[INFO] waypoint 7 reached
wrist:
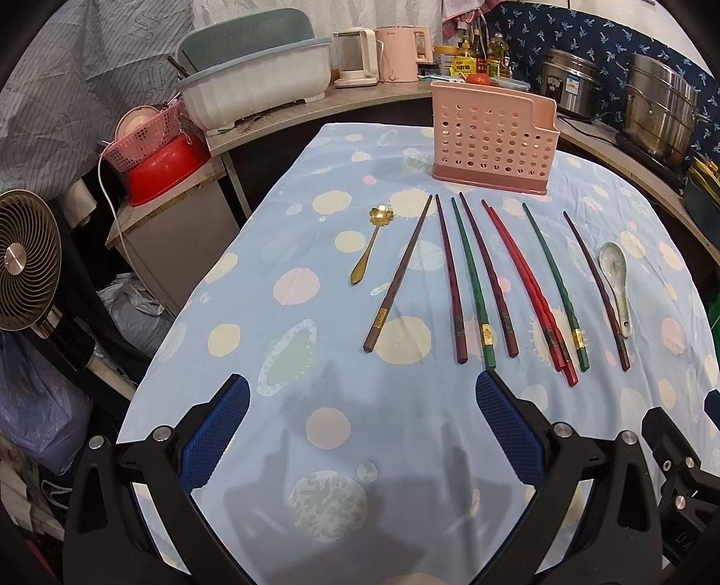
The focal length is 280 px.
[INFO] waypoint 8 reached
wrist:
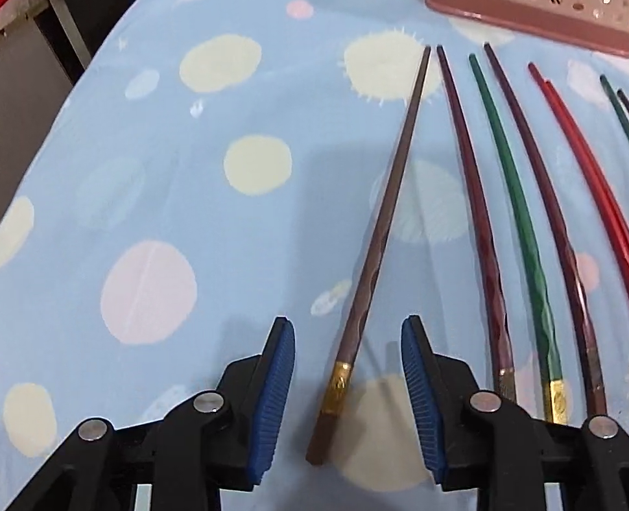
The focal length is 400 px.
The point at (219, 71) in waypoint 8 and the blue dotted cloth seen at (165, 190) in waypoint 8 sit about 8.6 centimetres from each other.
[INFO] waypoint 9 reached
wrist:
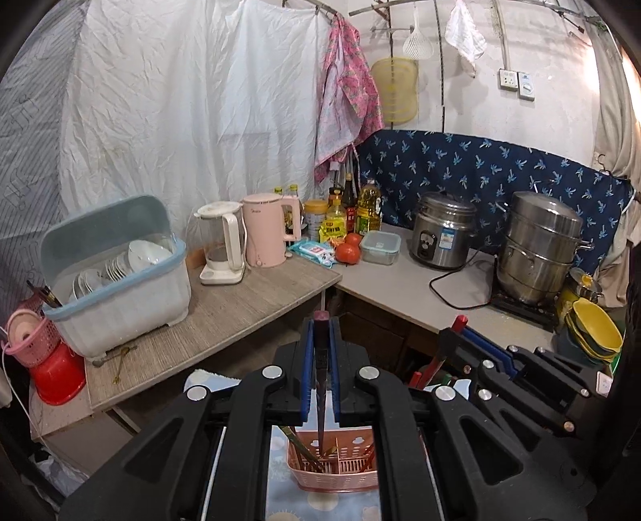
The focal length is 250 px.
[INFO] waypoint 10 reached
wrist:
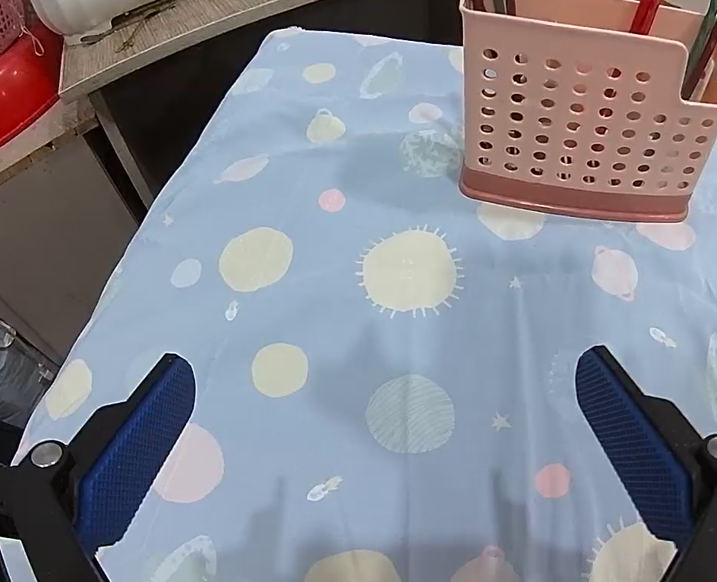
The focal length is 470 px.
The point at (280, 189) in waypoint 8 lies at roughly 18.4 centimetres from the camera.
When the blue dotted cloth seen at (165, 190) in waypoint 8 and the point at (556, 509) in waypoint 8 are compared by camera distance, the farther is the blue dotted cloth seen at (165, 190) in waypoint 8.
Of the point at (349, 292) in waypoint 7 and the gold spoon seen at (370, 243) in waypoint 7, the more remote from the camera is the gold spoon seen at (370, 243) in waypoint 7.
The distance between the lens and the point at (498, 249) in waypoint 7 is 27.3 centimetres.
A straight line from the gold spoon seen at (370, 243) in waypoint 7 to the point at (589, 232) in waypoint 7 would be 30.0 centimetres long.
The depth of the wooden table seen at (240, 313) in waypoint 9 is 60.5 centimetres.
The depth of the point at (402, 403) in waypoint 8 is 14.1 centimetres.
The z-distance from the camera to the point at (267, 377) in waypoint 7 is 20.1 centimetres.
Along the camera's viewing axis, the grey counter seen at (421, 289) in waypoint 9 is 76.1 centimetres out.
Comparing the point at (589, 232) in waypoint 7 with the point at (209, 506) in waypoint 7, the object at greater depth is the point at (589, 232) in waypoint 7.
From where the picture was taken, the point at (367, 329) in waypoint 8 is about 15.5 centimetres away.
